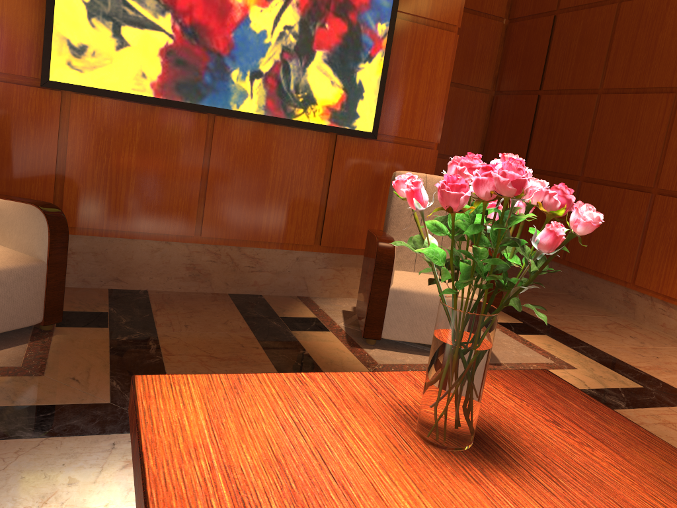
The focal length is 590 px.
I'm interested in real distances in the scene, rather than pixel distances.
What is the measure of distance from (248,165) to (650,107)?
338 centimetres

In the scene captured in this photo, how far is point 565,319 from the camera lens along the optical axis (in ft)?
14.8

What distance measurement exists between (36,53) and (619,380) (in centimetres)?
369

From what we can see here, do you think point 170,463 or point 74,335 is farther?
point 74,335

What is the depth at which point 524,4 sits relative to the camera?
639 centimetres

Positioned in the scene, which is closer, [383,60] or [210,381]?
[210,381]

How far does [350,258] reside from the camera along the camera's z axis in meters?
4.10

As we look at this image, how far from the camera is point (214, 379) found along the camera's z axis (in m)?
1.32

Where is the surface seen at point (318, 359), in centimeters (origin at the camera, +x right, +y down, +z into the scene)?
(-10, 65, 295)

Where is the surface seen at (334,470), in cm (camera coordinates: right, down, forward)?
(-1, 42, 104)

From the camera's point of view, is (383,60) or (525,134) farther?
(525,134)

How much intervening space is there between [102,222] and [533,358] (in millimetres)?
2666

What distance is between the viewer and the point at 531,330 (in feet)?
13.4

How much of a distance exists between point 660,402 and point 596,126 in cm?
298

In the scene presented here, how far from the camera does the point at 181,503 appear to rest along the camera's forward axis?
35.0 inches

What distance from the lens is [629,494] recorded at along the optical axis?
1110 millimetres

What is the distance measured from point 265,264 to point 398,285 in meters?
1.05

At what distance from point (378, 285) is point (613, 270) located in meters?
2.82

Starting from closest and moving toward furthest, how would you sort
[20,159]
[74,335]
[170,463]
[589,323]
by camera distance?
1. [170,463]
2. [74,335]
3. [20,159]
4. [589,323]

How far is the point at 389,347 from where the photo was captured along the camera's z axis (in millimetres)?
3282

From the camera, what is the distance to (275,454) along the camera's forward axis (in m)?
1.06

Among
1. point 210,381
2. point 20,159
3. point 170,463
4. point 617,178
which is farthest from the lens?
point 617,178

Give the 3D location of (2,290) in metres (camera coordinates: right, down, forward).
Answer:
(-1.43, 0.26, 2.50)
